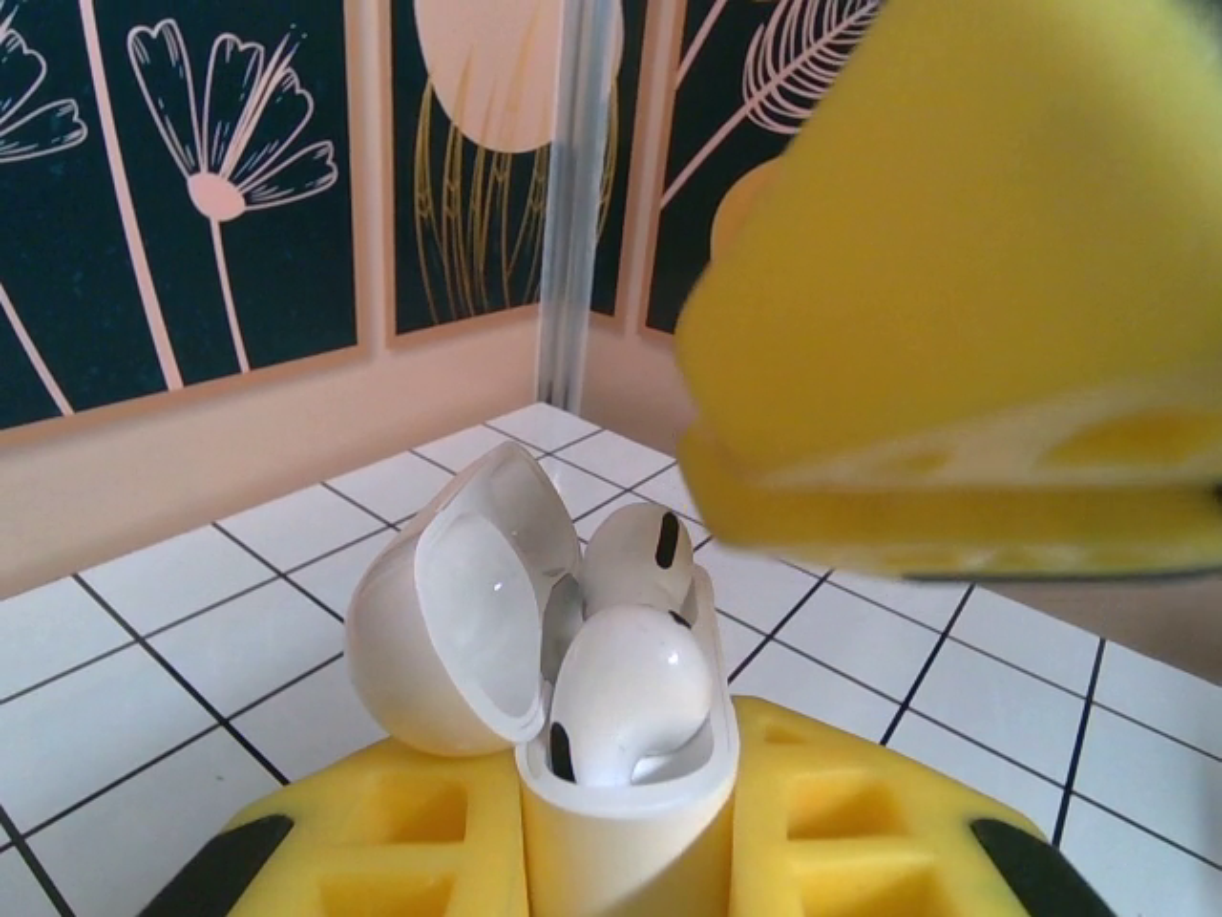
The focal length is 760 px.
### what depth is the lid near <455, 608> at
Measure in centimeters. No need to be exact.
7 centimeters from the camera.

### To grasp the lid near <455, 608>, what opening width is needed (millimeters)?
The lid near <455, 608>: about 20 millimeters.

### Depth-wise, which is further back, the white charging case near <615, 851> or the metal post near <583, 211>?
The more distant is the metal post.

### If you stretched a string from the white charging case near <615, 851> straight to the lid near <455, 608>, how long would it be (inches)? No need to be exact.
I get 1 inch.

